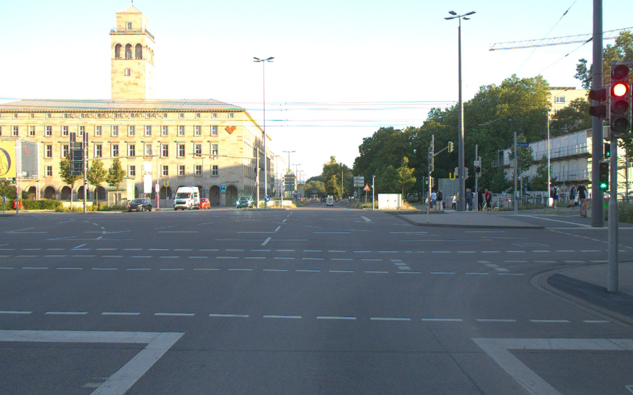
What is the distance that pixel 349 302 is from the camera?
8.77 meters

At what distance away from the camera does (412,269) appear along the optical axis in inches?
494

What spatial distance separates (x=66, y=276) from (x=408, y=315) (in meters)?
6.80

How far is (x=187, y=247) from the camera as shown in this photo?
17137 mm

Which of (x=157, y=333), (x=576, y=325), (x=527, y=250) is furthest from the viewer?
(x=527, y=250)

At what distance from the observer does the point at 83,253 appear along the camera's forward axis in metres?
15.3

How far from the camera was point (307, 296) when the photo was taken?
9221 millimetres

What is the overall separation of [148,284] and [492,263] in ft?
25.5

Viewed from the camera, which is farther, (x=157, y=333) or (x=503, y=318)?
(x=503, y=318)

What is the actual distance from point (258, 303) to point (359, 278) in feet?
10.6

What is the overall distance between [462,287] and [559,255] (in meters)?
6.21

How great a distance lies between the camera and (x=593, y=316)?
8020 mm

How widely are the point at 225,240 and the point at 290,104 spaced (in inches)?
705

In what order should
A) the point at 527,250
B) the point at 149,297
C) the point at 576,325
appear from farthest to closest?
the point at 527,250 → the point at 149,297 → the point at 576,325

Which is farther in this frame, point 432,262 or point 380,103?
point 380,103

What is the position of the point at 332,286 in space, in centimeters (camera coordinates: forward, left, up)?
(1025, -29, -146)

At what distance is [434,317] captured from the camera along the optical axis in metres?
7.80

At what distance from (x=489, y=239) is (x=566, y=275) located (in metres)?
7.30

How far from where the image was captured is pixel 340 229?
24.2 meters

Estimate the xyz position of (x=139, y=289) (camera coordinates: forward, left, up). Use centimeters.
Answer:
(973, 286, -142)

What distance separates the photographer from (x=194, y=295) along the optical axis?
359 inches

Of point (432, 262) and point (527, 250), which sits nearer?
point (432, 262)

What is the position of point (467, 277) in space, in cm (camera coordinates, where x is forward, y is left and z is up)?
(1156, -293, -148)
